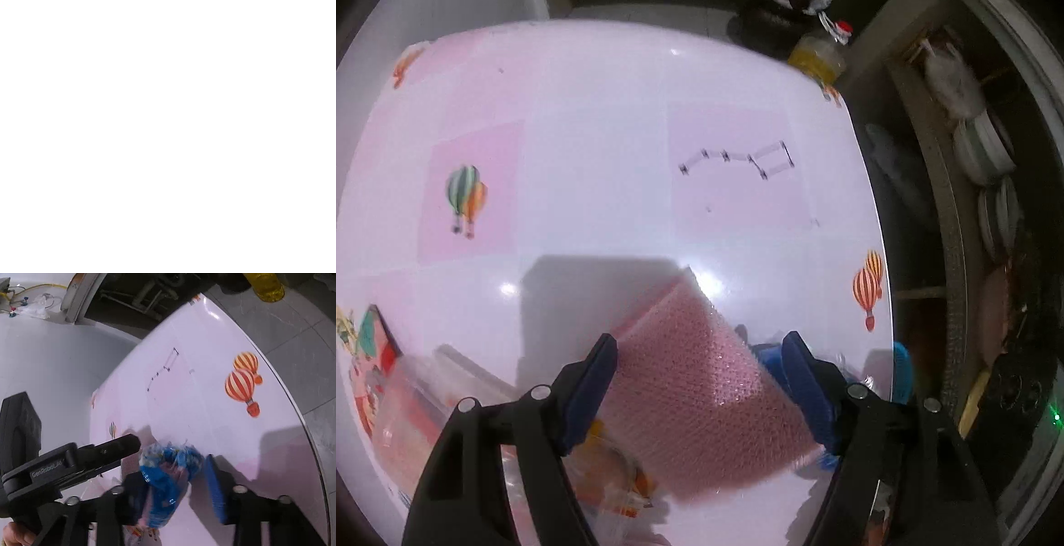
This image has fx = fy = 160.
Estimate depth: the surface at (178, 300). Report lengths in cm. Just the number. 115.1
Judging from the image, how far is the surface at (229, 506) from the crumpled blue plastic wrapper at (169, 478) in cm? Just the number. 4.3
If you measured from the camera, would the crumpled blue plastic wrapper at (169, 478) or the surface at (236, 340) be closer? crumpled blue plastic wrapper at (169, 478)
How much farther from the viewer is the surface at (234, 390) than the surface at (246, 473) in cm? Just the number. 2.6
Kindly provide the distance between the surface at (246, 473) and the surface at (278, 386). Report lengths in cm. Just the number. 7.0
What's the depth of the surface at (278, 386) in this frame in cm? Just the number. 9.7
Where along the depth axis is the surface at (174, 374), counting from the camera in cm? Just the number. 19.8
